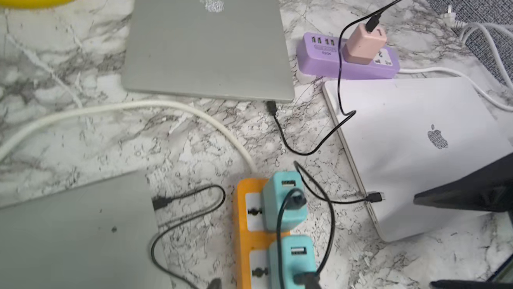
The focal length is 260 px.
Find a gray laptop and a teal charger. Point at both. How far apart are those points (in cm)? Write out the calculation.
Gray laptop: pixel (207, 42), depth ≈ 34.5 cm
Teal charger: pixel (297, 247), depth ≈ 19.1 cm
Difference in the image plane ≈ 21.8 cm
Depth difference = 34.5 − 19.1 = 15.4 cm
Distance = √(difference in the image plane² + depth difference²) = √(21.8² + 15.4²) = 26.7 cm
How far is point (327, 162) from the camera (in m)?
0.324
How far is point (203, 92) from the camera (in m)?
0.310
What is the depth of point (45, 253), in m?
0.204
